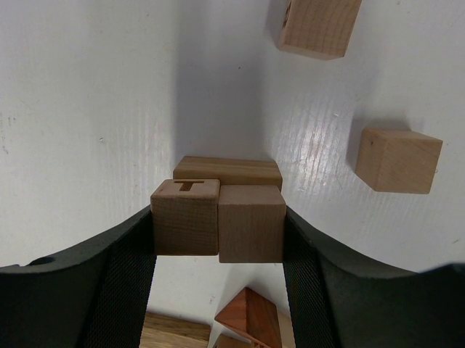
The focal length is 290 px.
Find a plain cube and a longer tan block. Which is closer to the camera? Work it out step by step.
Plain cube: at (251, 209), depth ≈ 12.5 cm
Longer tan block: at (231, 172), depth ≈ 15.5 cm
Depths: 12.5 < 15.5
Answer: plain cube
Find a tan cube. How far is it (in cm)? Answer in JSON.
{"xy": [397, 159], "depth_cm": 14.5}
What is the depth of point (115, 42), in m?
0.157
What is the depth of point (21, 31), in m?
0.157
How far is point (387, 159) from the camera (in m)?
0.145
